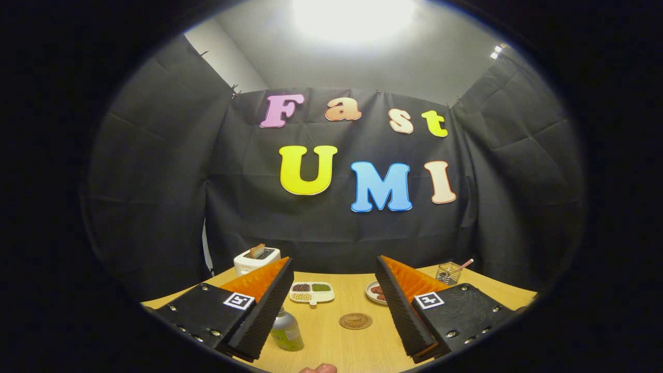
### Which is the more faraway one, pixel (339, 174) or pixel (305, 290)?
pixel (339, 174)

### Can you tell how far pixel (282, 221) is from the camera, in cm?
78

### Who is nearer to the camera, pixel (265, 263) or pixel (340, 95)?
pixel (265, 263)

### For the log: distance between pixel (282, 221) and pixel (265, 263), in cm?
36

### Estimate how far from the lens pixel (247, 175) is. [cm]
81

